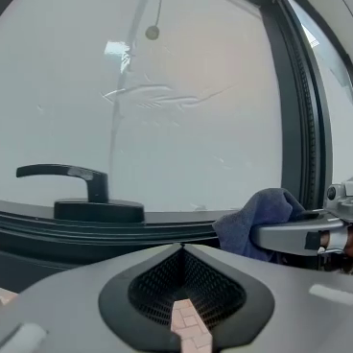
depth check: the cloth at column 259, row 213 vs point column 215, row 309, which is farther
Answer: That would be the cloth at column 259, row 213.
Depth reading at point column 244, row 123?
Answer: It's 285 millimetres away.
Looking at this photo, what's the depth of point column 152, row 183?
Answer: 233 millimetres or so.
